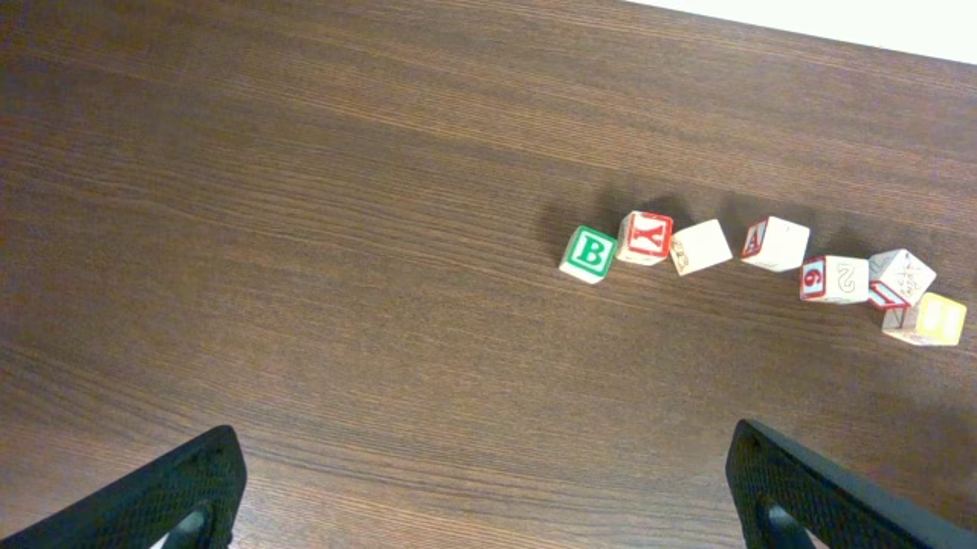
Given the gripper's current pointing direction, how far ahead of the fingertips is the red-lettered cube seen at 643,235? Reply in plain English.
The red-lettered cube seen at 643,235 is 25.8 cm ahead.

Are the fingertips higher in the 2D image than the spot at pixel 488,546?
Yep.

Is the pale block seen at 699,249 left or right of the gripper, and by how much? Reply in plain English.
From here, 14.9 cm right.

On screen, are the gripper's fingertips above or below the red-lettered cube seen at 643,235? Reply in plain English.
In the photo, the gripper's fingertips are below the red-lettered cube seen at 643,235.

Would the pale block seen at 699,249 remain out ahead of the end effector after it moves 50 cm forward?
Nope

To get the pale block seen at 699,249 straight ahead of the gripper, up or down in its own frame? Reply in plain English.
Shift down.

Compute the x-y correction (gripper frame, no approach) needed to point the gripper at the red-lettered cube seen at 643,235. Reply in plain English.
You'd move 10.9 cm right and 5.7 cm down.

